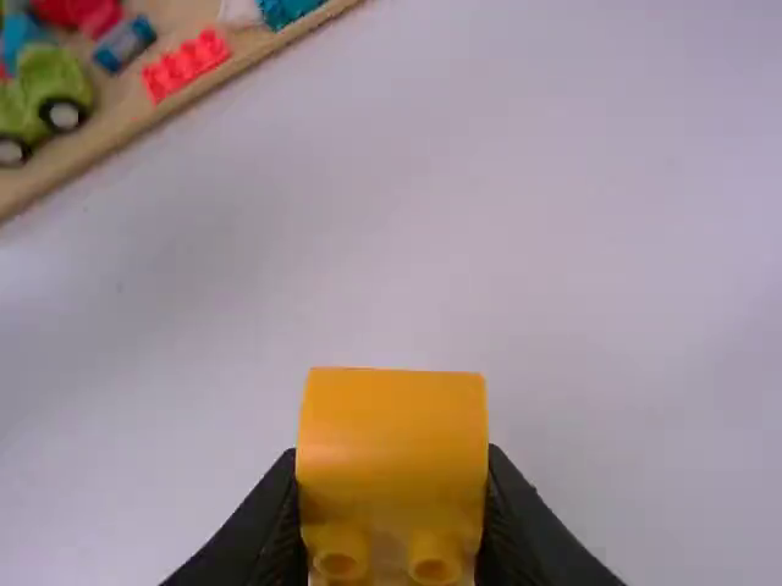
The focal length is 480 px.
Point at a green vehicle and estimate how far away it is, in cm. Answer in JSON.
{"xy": [47, 100], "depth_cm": 33.1}
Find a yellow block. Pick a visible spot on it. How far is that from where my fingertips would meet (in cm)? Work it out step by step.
Where the fingertips would meet: at (396, 474), depth ≈ 9.5 cm
Yellow block: at (392, 454), depth ≈ 7.9 cm
Forward = object depth - fingertip depth = 7.9 - 9.5 = -1.6 cm
Right of the fingertips ≈ -0.1 cm
Down from the fingertips ≈ -0.9 cm
Total distance = √(forward² + right² + down²) = √((-1.6)² + (-0.1)² + (-0.9)²) = 1.8 cm
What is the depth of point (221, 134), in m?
0.325
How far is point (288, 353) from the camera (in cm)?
26.3
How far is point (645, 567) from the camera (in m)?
0.197
